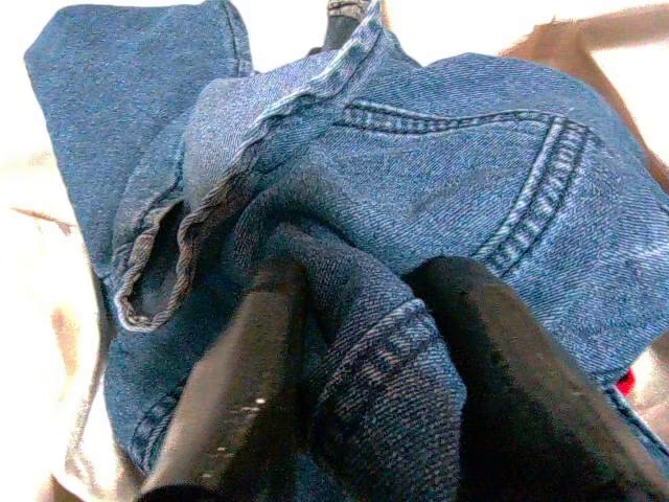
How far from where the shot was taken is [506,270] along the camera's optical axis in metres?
0.10

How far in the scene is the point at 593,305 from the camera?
0.10 meters

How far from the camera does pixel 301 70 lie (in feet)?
0.39

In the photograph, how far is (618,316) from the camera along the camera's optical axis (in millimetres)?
100

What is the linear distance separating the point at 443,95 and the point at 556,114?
0.099ft

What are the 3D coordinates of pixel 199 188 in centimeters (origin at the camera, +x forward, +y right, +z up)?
(11.1, -3.5, 1.5)

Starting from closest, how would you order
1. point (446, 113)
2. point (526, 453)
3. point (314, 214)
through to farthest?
1. point (526, 453)
2. point (314, 214)
3. point (446, 113)

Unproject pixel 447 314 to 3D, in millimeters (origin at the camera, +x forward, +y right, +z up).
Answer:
(71, 19, -11)

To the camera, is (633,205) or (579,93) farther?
(579,93)

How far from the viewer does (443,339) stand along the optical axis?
6.9 centimetres

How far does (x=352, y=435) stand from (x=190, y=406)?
23 mm

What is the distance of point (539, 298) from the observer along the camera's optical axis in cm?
9.8

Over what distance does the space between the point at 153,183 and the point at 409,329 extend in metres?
0.10

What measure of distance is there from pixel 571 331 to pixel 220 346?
82 mm

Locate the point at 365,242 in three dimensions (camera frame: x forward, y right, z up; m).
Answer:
(0.091, 0.007, 0.001)

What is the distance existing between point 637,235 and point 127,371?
136 mm

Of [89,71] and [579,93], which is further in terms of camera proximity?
[89,71]

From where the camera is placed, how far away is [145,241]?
0.390 ft

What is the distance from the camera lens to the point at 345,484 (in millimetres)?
63

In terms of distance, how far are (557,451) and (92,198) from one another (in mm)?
148

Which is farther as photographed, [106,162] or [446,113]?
[106,162]

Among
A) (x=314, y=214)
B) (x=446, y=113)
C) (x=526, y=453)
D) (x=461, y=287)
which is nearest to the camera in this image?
(x=526, y=453)

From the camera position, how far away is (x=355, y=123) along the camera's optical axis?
0.12m
